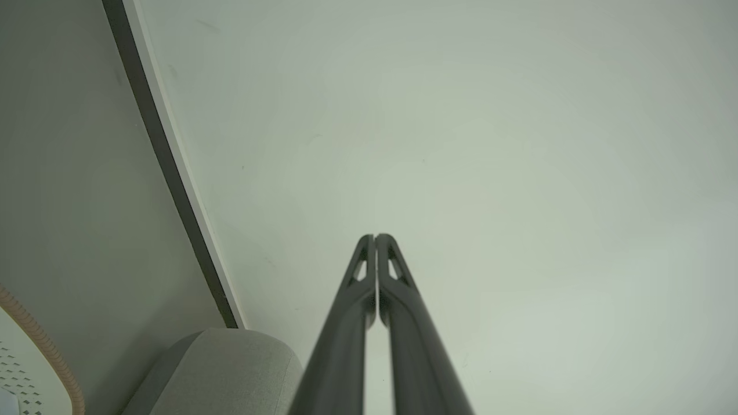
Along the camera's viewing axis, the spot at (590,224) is 71.4 centimeters out.
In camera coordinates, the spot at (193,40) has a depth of 53.9 centimeters.
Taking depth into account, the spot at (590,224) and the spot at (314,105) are 73.8 centimeters apart.
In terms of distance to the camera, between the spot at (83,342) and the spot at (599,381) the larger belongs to the spot at (599,381).
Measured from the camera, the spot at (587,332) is 90.0 centimeters away.
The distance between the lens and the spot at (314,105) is 59.2 centimeters.
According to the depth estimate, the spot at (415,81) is 56.8 centimeters from the camera.
